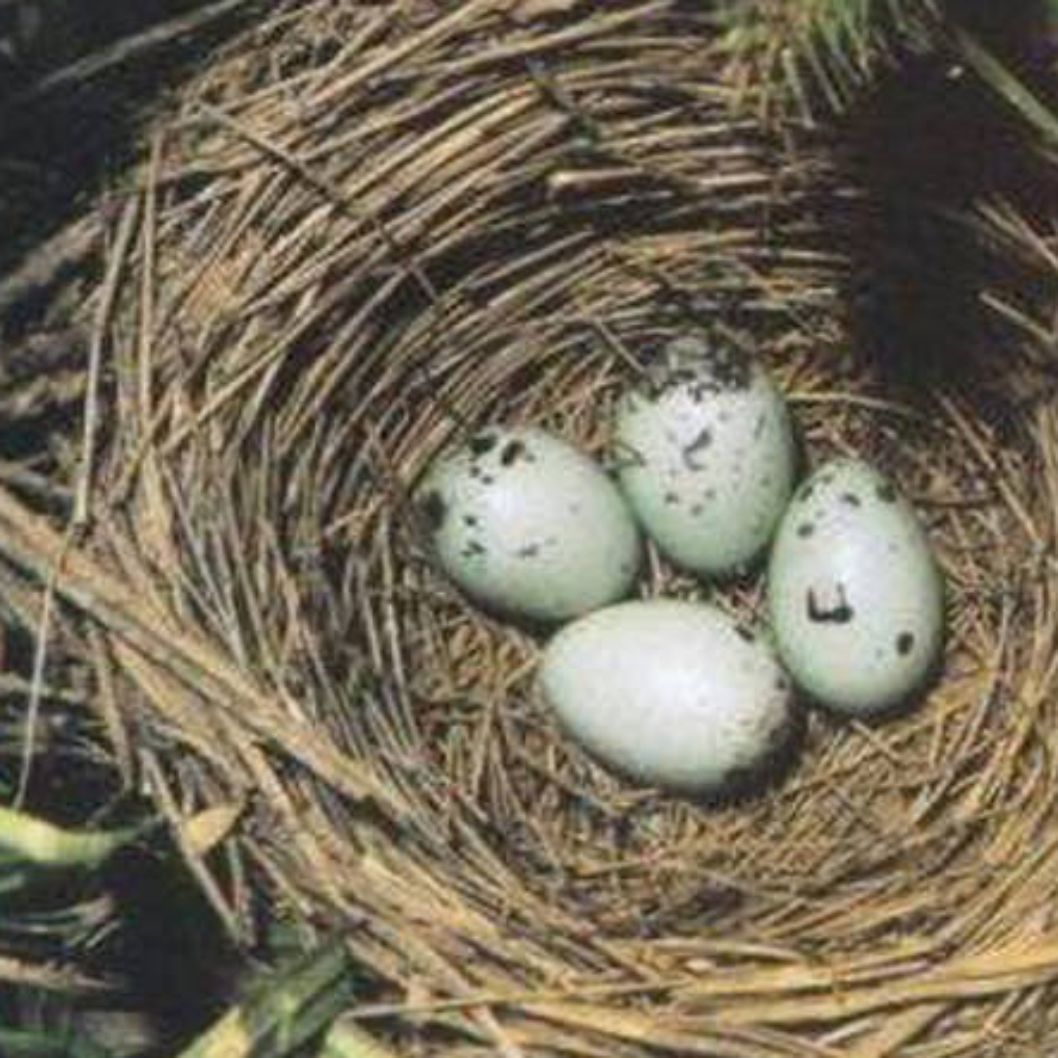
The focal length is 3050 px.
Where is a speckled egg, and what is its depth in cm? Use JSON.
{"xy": [669, 693], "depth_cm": 23.6}
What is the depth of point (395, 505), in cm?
24.6
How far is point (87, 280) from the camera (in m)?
0.224
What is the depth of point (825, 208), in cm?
24.0
